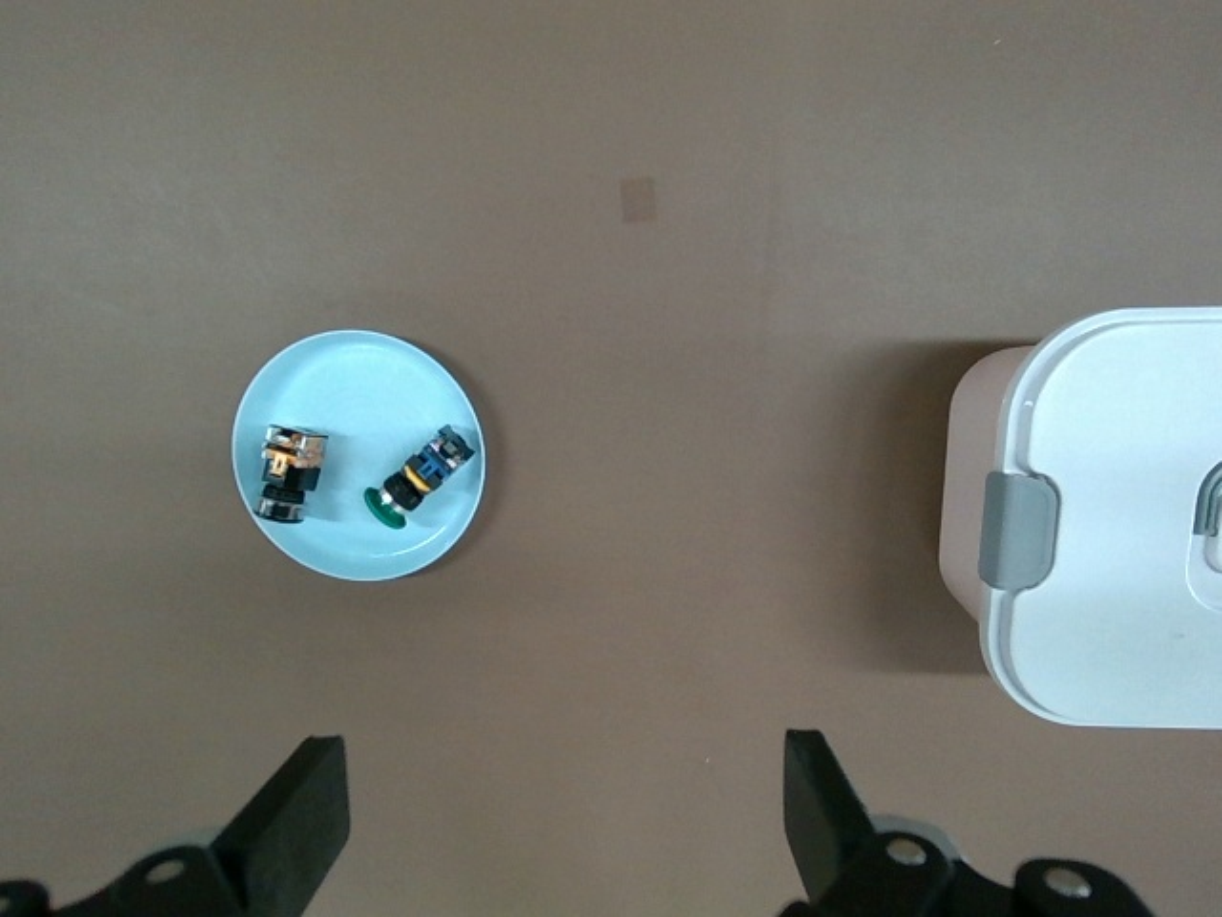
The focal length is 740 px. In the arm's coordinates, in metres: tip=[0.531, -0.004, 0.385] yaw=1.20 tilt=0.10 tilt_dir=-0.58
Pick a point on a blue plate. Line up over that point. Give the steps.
Blue plate: at (367, 390)
Going straight down, the gripper lands at: (614, 451)
Gap right in the picture ≈ -0.181 m
Gap up in the picture ≈ 0.050 m
Picture right, in the arm's axes = (cos(yaw), sin(yaw)) = (cos(1.20), sin(1.20)) = (0.362, 0.932)
Picture up, in the arm's axes = (-sin(yaw), cos(yaw)) = (-0.932, 0.362)
Move = gap right × picture right + gap up × picture up = -0.181 × (0.362, 0.932) + 0.050 × (-0.932, 0.362) = (-0.112, -0.151) m
New position = tip + move = (0.531, -0.004) + (-0.112, -0.151) = (0.419, -0.155) m
Distance to move = √((-0.112)² + (-0.151)²) = 0.188 m
Lined up already (within 0.02 m)? 0.188 ≥ 0.02, so no
